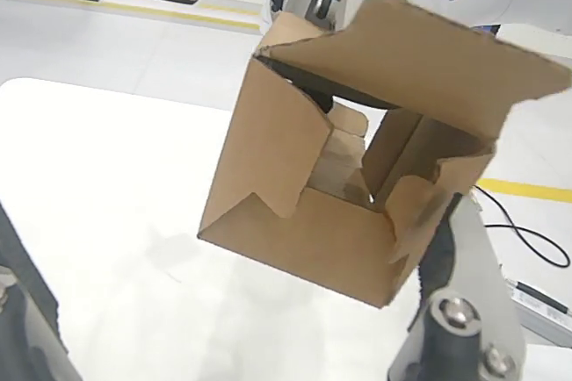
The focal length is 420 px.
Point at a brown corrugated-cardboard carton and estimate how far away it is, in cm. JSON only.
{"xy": [463, 92], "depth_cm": 9.4}
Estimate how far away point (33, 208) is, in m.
0.427
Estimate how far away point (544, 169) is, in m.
1.961
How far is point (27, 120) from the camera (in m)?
0.548
